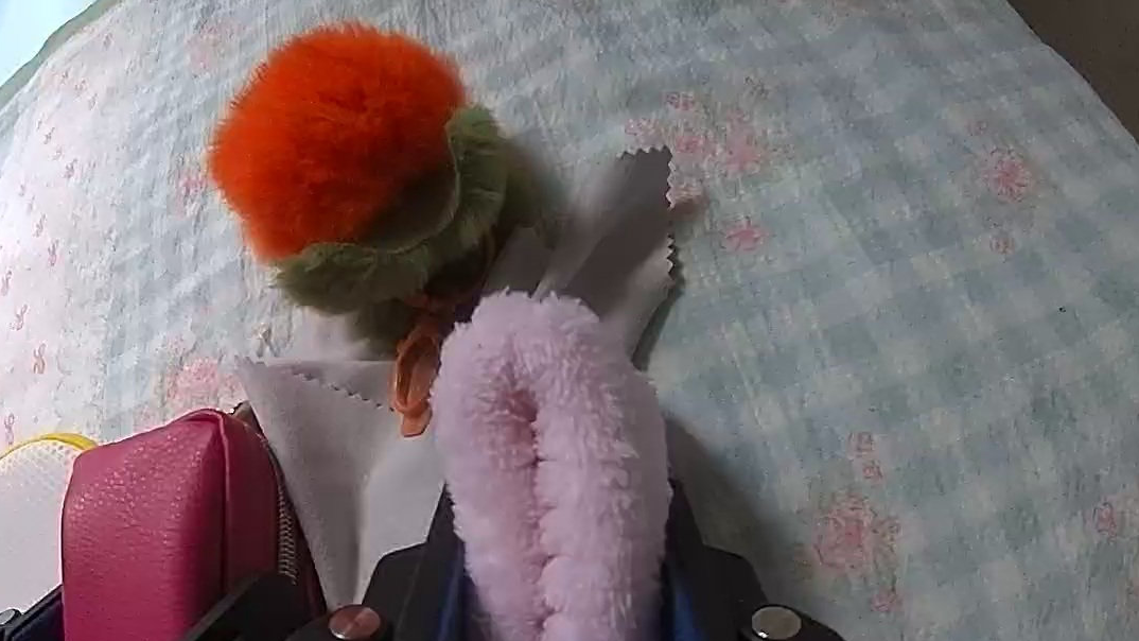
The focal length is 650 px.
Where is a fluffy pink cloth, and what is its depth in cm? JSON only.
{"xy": [547, 426], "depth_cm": 9.7}
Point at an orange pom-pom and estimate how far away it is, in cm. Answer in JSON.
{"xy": [342, 115], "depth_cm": 14.1}
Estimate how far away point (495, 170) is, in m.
0.137
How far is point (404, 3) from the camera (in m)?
0.243
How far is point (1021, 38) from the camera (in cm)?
15.9
